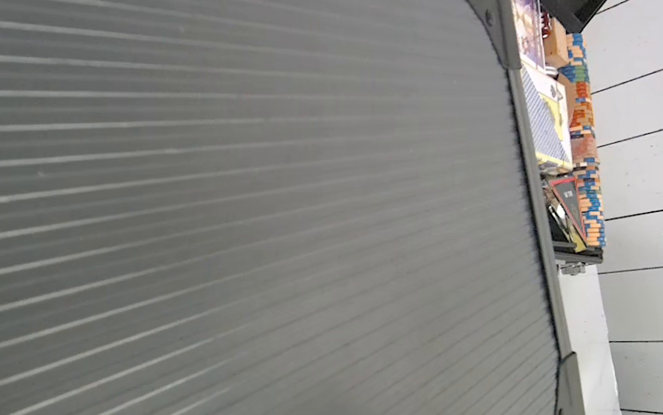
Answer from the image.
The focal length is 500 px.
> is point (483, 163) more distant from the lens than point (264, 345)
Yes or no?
Yes
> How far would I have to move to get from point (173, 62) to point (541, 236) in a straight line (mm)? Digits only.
172
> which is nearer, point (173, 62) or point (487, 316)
point (173, 62)
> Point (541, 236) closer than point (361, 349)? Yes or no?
No
